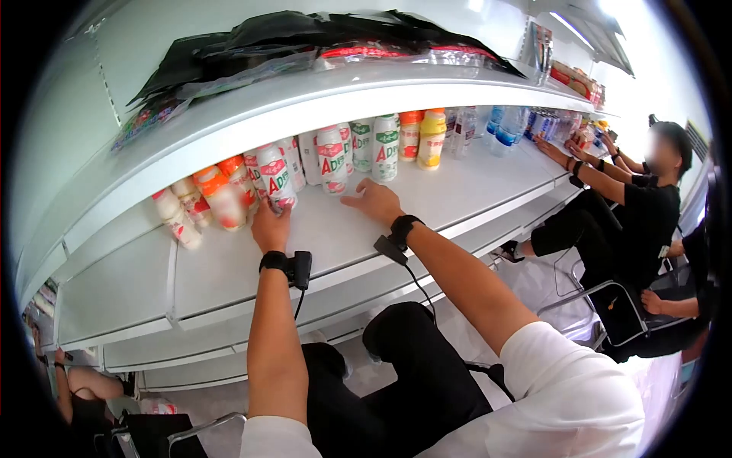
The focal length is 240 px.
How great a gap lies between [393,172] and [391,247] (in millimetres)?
218

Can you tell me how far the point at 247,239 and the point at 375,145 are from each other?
0.37 metres

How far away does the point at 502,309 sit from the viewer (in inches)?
10.00

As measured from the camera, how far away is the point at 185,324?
0.36m

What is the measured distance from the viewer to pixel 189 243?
1.461ft

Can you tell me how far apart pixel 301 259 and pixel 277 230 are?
0.295 feet

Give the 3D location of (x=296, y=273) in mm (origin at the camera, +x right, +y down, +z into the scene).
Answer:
(-126, 86, 405)

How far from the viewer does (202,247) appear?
1.508 ft

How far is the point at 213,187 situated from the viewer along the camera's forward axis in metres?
0.40

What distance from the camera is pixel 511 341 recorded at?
0.21m

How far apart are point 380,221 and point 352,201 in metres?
0.08

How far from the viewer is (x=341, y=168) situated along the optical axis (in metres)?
0.51

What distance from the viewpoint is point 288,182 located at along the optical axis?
49.0cm

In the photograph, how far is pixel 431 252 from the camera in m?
0.38

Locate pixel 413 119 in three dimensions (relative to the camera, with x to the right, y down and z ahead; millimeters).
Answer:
(121, -271, 549)

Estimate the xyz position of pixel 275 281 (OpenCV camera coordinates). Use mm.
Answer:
(-147, 90, 356)
